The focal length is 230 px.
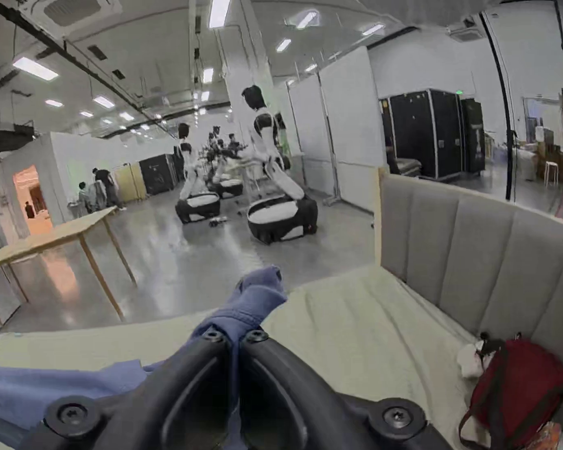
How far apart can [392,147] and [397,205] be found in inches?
146.44

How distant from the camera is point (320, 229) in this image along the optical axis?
2.441 m

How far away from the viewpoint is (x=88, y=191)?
4599mm

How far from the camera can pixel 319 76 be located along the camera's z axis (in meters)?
2.570

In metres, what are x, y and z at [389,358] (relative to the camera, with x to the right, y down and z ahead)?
(0.279, 0.320, 0.475)

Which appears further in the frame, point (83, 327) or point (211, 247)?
point (211, 247)

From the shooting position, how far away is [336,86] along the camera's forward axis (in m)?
2.358

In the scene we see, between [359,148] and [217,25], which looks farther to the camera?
[217,25]

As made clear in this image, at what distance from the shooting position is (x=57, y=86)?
3884 mm

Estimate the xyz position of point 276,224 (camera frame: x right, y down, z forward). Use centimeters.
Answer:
(-4.4, -0.2, 217.0)

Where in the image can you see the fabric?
[252,301]

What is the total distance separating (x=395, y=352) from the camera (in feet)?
1.597

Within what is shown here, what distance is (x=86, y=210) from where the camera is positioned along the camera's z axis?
4824 millimetres

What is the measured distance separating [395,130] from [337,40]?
608.0cm

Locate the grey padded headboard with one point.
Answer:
(481, 249)

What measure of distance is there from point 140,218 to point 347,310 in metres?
5.115

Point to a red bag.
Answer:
(515, 389)

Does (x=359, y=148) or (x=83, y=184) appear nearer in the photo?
(x=359, y=148)

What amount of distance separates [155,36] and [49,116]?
4.938 metres

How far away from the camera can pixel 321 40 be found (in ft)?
22.153
